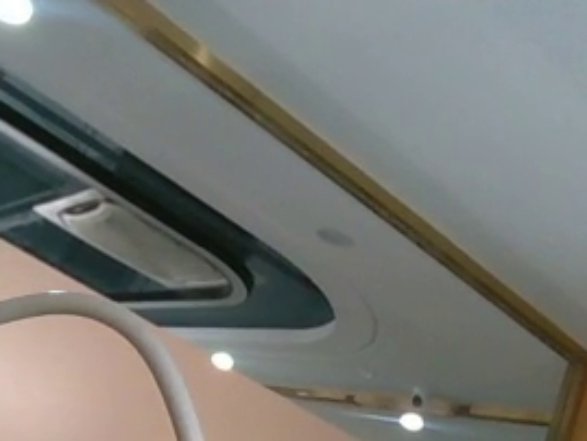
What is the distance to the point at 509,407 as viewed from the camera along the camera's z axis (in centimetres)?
423.2

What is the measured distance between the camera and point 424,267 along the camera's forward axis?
3163 millimetres

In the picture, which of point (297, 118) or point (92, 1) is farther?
point (297, 118)

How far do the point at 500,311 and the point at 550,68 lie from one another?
4.702 ft

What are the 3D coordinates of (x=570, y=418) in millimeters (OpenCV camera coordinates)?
(1087, 779, 3409)

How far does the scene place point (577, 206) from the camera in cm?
249.2

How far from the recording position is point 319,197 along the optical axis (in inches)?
117.45

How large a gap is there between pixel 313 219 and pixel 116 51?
3.127 feet

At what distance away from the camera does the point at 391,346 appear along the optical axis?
408.2 centimetres

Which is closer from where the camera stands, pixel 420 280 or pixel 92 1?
pixel 92 1

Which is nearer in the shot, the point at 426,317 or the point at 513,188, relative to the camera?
the point at 513,188

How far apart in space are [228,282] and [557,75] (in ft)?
7.87

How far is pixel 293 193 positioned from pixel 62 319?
2.42 meters

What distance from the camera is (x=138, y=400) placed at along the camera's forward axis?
2.175 ft

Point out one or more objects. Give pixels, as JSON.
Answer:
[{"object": "white cable", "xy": [188, 424]}]

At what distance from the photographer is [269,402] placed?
74.4cm

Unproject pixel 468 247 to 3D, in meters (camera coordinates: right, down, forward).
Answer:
(0.586, 0.100, 2.996)

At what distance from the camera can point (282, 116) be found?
8.689 feet
